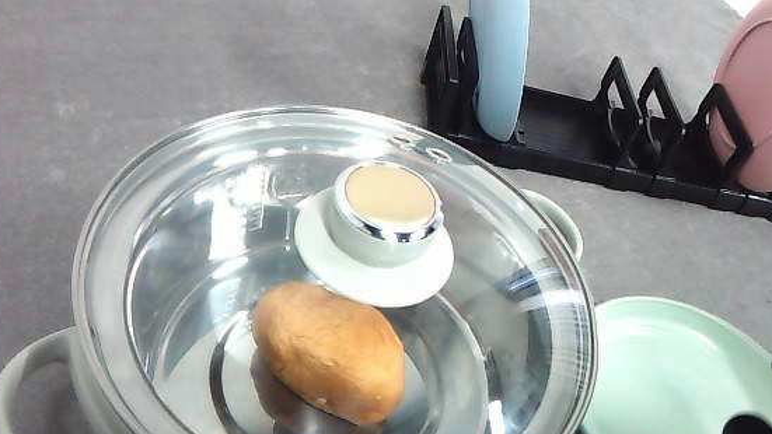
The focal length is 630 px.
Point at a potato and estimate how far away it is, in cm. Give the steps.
Location: (329, 346)
Edges: (254, 318), (404, 383)
Apparent size = √((404 − 254)² + (383 − 318)²) = 163 px
Real size ≈ 8.8 cm
Distance = focal length × real size / apparent size = 630 × 8.8 / 163 = 34.0 cm
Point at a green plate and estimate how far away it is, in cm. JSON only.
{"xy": [681, 371], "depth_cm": 53.2}
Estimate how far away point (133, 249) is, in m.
0.296
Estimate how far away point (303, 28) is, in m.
0.664
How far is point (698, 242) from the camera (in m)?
0.643
